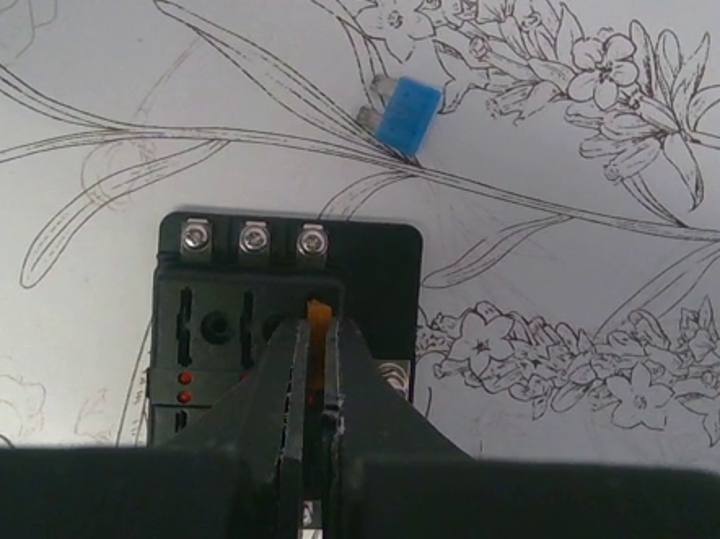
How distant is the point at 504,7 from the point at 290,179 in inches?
3.03

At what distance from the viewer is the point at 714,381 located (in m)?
0.197

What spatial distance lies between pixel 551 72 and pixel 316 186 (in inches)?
2.92

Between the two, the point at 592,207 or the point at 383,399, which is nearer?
the point at 383,399

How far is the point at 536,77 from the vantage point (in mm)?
182

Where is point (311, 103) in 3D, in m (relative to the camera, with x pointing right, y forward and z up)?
(-0.013, 0.173, 0.045)

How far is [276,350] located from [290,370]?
0.035 ft

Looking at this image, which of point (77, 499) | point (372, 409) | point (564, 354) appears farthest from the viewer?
point (564, 354)

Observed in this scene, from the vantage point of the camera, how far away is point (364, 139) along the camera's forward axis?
176 millimetres

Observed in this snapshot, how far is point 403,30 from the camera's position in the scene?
0.577ft

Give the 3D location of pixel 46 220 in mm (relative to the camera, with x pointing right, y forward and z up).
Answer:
(-83, 165, 13)

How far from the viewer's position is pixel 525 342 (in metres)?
0.187

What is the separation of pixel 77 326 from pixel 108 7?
8.5 centimetres

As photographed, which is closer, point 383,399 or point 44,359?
point 383,399

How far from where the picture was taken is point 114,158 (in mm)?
167

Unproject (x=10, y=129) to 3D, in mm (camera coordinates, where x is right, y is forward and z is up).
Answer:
(-92, 162, 37)

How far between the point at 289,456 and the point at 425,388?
0.374 feet

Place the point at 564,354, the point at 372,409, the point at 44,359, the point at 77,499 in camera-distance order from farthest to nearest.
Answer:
the point at 564,354, the point at 44,359, the point at 372,409, the point at 77,499

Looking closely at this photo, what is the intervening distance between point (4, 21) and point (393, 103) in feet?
0.344

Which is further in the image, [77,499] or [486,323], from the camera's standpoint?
[486,323]

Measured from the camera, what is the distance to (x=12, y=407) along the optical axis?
0.167 meters

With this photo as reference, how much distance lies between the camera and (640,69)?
18.7 cm

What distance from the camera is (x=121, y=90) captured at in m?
0.166
